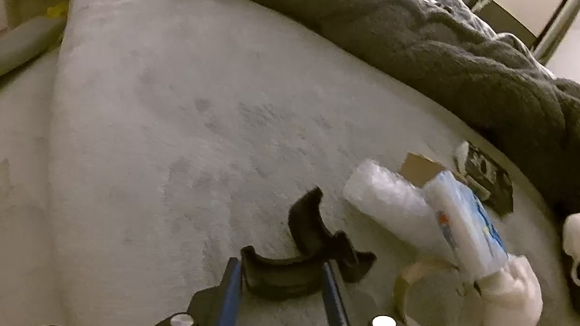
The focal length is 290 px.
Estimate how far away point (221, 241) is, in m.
0.144
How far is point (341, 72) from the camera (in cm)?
26.6
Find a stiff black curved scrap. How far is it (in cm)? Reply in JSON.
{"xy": [298, 276], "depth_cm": 13.4}
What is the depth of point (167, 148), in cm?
16.8
